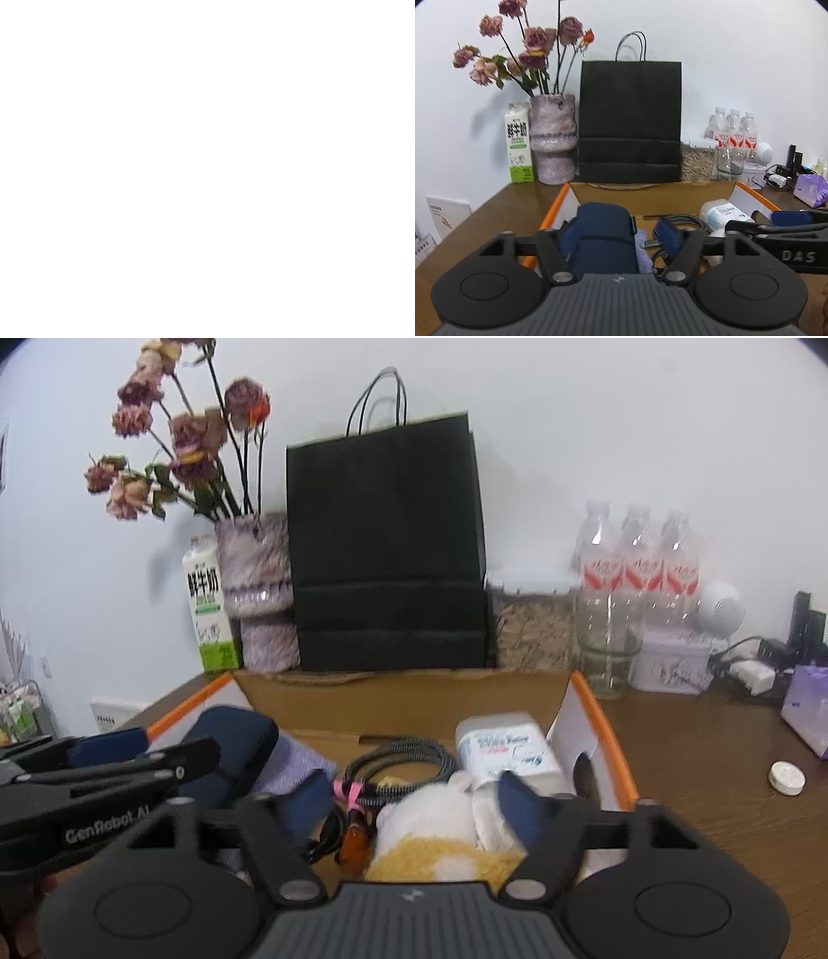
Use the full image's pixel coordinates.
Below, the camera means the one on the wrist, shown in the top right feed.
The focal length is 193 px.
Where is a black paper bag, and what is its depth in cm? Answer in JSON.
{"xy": [631, 121], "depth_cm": 45.7}
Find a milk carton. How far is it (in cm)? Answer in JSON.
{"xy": [518, 145], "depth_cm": 48.7}
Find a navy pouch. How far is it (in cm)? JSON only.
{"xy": [605, 232], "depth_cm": 20.1}
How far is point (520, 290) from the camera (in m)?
0.046
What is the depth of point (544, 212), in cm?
36.8
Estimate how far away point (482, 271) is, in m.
0.050
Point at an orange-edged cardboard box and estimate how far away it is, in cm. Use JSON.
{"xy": [652, 198], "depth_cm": 33.7}
